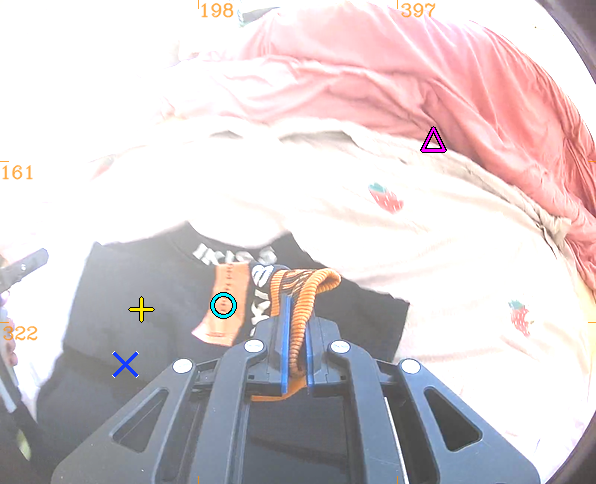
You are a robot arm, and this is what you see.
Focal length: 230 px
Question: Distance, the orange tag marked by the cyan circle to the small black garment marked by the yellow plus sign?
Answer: Around 92 mm.

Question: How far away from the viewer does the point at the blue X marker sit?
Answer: Around 152 mm.

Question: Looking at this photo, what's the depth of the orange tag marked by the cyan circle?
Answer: Around 199 mm.

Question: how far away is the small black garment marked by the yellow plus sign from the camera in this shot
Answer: Around 190 mm.

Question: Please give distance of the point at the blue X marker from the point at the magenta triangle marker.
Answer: Around 663 mm.

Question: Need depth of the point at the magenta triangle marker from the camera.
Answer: Around 423 mm.

